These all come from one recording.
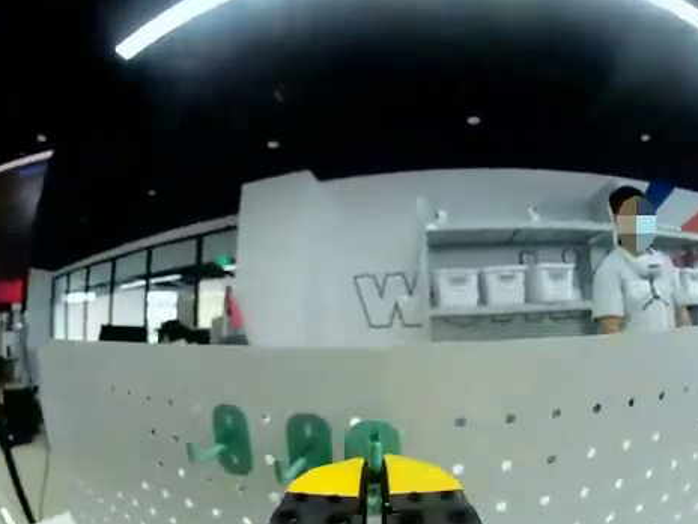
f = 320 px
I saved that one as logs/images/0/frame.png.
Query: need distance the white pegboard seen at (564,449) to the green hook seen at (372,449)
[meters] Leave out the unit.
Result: 0.10
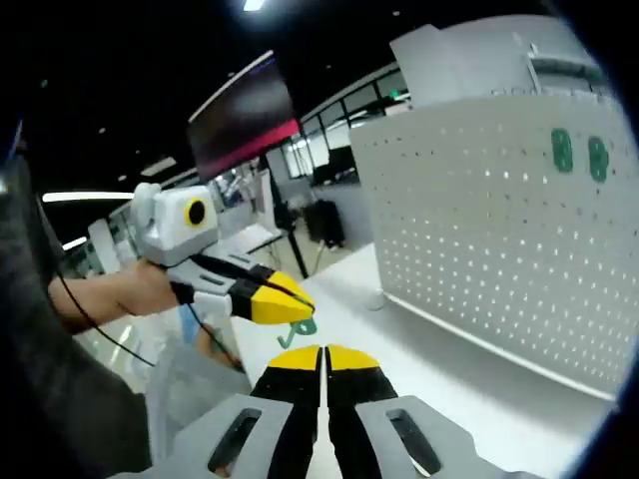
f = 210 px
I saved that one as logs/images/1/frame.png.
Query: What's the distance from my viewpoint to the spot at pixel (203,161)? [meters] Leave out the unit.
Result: 0.78
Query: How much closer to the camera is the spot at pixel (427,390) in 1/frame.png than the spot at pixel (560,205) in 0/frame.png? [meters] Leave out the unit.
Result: 2.16
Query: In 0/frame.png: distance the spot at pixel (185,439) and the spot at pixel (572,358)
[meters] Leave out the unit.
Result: 0.24
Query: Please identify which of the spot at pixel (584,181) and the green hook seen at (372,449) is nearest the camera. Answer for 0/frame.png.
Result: green hook seen at (372,449)
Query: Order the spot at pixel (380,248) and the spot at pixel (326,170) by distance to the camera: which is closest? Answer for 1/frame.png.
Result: spot at pixel (380,248)
